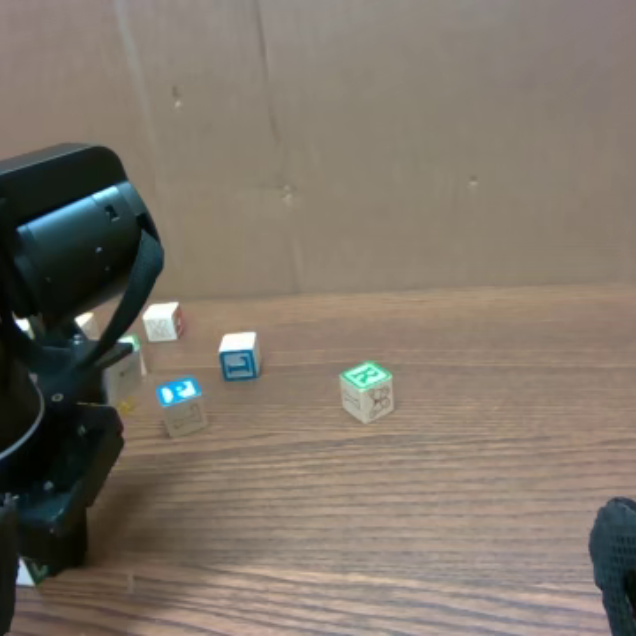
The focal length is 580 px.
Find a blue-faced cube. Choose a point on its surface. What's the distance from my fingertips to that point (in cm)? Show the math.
Where the fingertips would meet: at (318, 526), depth: about 9.5 cm
Blue-faced cube: at (241, 363), depth: about 49.1 cm
Ahead = object depth - fingertip depth = 49.1 - 9.5 = 39.6 cm
Right of the fingertips: about -6.7 cm
Down from the fingertips: about 0.6 cm
Straight-line distance = sqrt(ahead^2 + right^2 + down^2) = sqrt(39.6^2 + (-6.7)^2 + 0.6^2) = 40.2 cm
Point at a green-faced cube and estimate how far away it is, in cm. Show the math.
Location: (366, 380)
Edge pixels: (363, 364), (370, 421)
Apparent span = sqrt((370 - 363)^2 + (421 - 364)^2) = 57 px
True span: about 4.1 cm
Depth = focal length * true span / apparent span = 580 * 4.1 / 57 = 41.7 cm
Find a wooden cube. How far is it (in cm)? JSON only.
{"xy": [161, 315], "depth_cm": 57.5}
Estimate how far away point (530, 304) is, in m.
0.565
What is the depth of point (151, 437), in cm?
44.0
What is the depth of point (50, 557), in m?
0.288
